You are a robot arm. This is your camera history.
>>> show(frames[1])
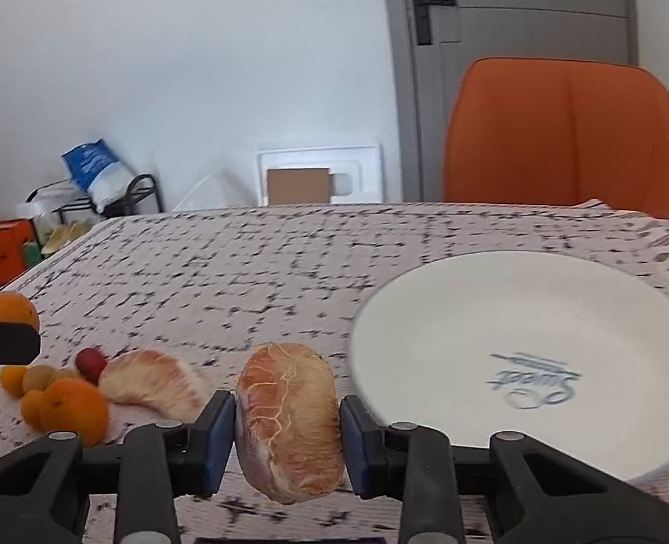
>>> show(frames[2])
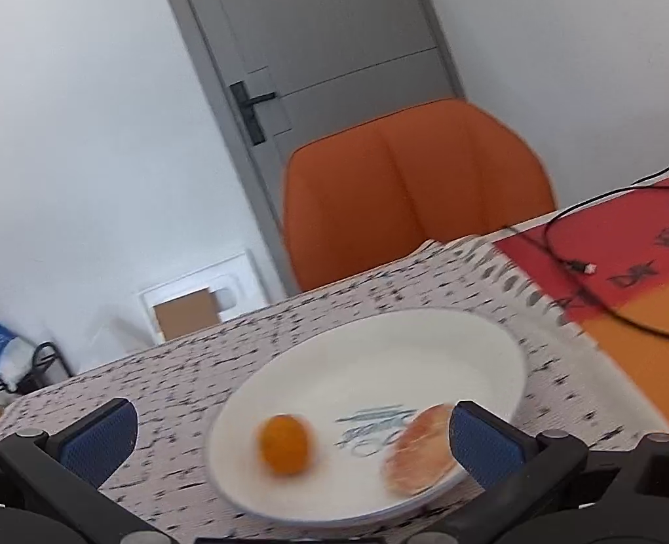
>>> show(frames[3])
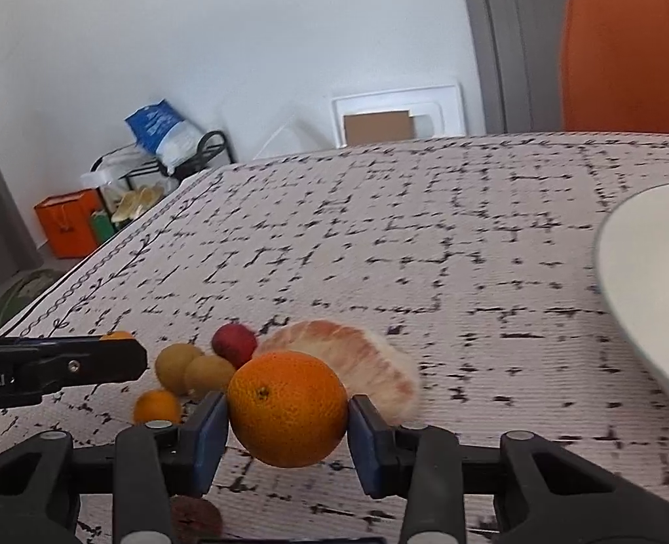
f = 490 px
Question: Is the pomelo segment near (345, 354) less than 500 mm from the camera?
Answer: Yep

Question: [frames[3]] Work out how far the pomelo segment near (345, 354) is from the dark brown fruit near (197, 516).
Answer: Just about 97 mm.

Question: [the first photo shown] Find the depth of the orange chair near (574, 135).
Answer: Maybe 721 mm.

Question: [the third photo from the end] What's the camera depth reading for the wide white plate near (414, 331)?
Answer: I'd estimate 288 mm.

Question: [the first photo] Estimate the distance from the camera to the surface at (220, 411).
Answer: Close to 117 mm.

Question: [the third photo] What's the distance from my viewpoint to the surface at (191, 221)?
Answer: Roughly 443 mm.

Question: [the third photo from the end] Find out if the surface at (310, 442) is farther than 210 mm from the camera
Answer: Nope

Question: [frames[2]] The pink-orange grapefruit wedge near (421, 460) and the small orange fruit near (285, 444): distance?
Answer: Somewhere around 86 mm.

